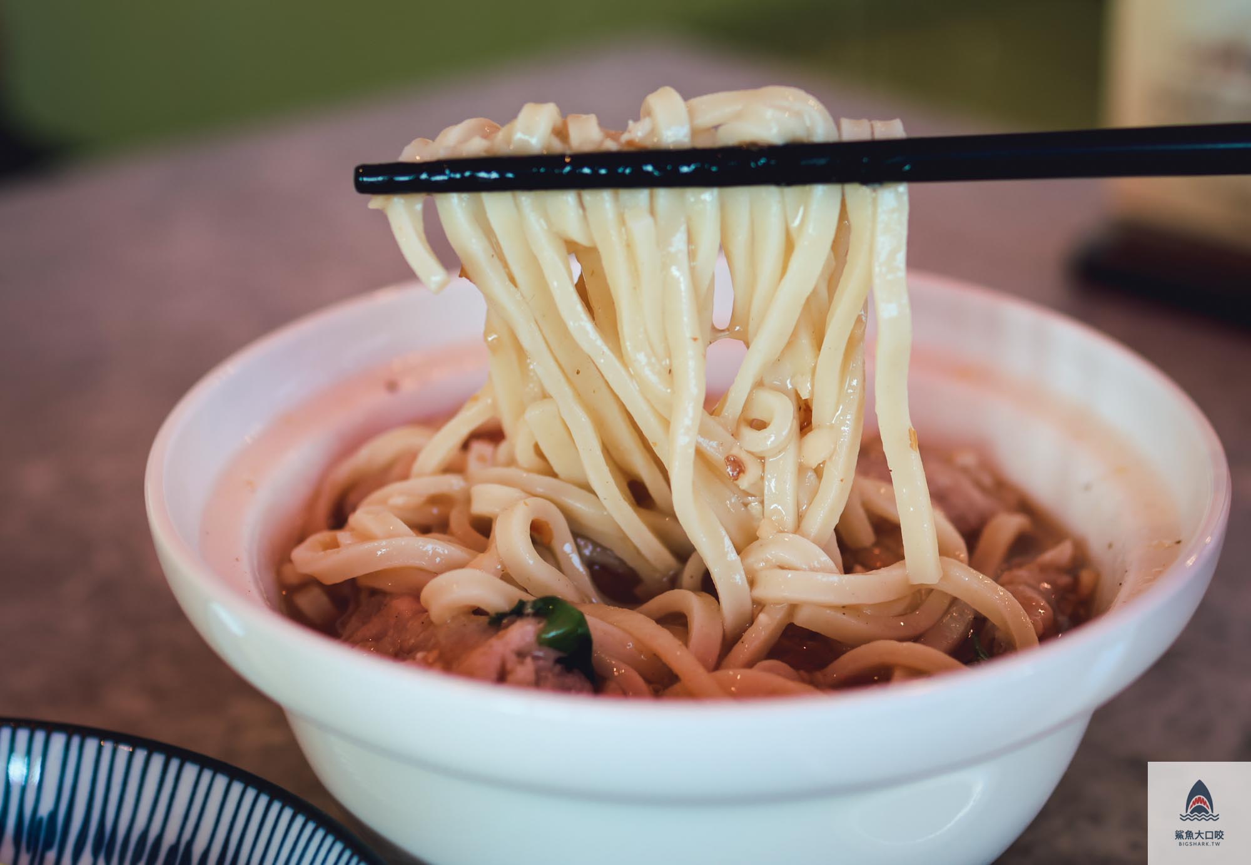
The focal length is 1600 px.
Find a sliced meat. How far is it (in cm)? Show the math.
Position in the image: (458, 644)
Edge pixels: (348, 617), (585, 677)
Span in the image = √((585 - 348)² + (677 - 617)²) = 244 px
Real span ≈ 4.5 cm
Distance = focal length · real span / span in the image = 1600 · 4.5 / 244 = 29.5 cm
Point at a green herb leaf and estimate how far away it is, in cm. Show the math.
Position in the image: (558, 631)
Edge pixels: (518, 601), (594, 667)
Span in the image = √((594 - 518)² + (667 - 601)²) = 101 px
Real span ≈ 1.8 cm
Distance = focal length · real span / span in the image = 1600 · 1.8 / 101 = 28.5 cm
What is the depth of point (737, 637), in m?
0.313
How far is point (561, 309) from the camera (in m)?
0.311
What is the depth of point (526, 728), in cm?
24.6
